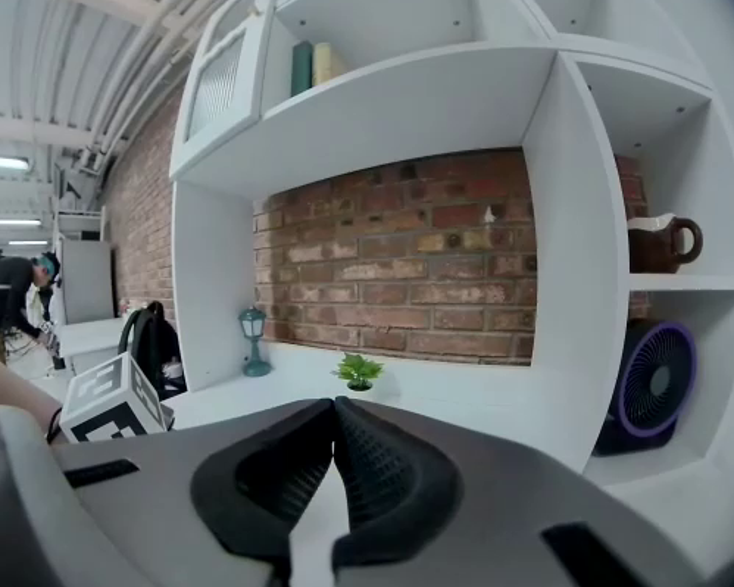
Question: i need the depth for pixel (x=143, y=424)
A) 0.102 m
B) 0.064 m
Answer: A) 0.102 m

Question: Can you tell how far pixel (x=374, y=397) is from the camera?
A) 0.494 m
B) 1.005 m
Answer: A) 0.494 m

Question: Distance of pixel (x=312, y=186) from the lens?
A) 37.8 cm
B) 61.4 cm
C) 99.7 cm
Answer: B) 61.4 cm

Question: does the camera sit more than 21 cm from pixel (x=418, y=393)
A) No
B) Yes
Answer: B) Yes

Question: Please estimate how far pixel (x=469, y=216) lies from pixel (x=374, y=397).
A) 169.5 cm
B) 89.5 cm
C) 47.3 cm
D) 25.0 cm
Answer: C) 47.3 cm

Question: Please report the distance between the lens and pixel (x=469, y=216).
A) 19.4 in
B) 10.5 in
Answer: A) 19.4 in

